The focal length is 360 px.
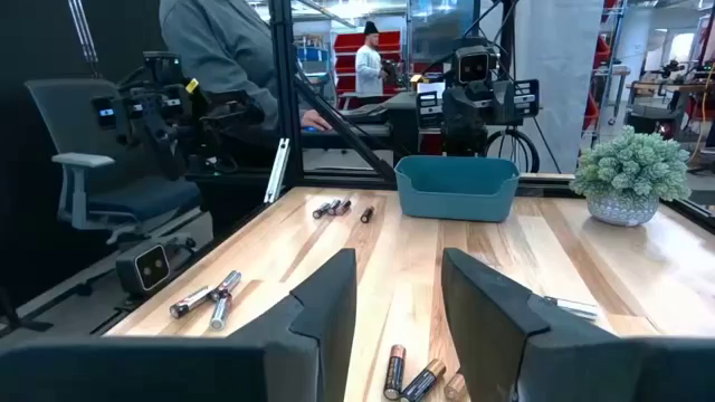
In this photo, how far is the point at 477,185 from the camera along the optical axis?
675 mm

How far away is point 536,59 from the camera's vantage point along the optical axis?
88.43 inches

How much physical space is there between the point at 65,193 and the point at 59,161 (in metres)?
0.183

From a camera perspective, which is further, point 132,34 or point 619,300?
point 132,34

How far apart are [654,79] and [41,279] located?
202.59 inches

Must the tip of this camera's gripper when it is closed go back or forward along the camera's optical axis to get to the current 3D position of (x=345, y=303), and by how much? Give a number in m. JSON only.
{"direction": "back", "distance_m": 0.026}

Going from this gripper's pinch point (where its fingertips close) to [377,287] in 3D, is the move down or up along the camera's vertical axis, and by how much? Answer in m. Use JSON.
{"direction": "down", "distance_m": 0.080}

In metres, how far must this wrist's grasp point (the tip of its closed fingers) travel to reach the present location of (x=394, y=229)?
0.479

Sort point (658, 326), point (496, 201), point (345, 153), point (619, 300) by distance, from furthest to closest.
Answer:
1. point (345, 153)
2. point (496, 201)
3. point (619, 300)
4. point (658, 326)

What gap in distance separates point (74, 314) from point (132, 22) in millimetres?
1634

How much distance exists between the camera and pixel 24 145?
1.675 metres

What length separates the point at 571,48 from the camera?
217.4cm

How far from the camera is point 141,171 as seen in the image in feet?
6.927

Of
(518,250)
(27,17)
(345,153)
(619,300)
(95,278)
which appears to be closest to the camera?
(619,300)

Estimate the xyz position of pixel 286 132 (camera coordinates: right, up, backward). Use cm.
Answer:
(-16.0, 15.4, -76.6)

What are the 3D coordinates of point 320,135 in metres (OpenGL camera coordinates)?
(-0.128, 0.212, -1.111)

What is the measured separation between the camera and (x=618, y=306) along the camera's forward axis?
384mm

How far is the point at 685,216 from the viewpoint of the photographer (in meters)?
0.607

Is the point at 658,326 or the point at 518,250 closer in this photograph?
the point at 658,326

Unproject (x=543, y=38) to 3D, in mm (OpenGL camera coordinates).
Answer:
(1108, 1015, -2190)

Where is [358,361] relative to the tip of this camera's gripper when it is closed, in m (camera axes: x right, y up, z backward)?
(-0.014, -0.121, -0.213)

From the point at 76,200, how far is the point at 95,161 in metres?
0.239

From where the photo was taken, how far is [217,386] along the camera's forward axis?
3.6 cm

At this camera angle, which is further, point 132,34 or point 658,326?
point 132,34

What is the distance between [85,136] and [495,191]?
6.544 ft

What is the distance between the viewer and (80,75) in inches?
74.39

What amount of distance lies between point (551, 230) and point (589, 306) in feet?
0.663
